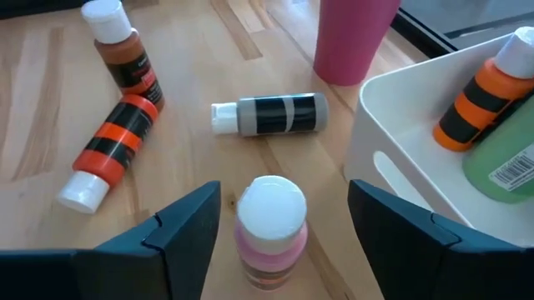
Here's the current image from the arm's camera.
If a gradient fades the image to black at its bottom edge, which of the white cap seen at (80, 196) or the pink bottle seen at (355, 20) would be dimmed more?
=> the white cap
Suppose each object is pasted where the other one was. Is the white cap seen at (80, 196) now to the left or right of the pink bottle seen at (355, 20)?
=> right
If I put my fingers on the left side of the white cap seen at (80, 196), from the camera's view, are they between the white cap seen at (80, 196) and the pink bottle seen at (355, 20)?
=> no
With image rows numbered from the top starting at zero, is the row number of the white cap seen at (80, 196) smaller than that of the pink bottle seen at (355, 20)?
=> no
